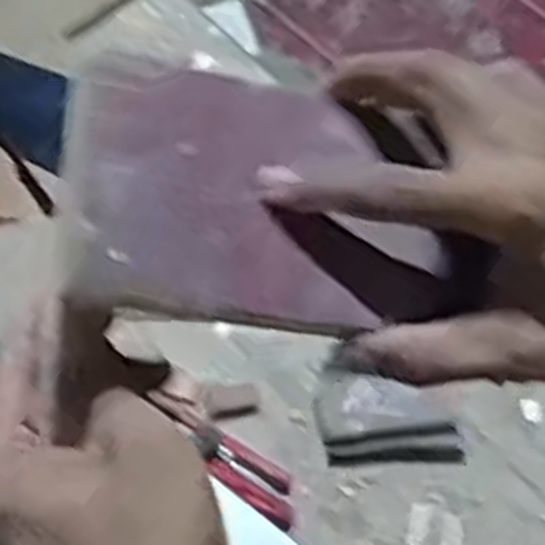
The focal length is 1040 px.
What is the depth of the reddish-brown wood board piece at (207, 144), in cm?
37.0
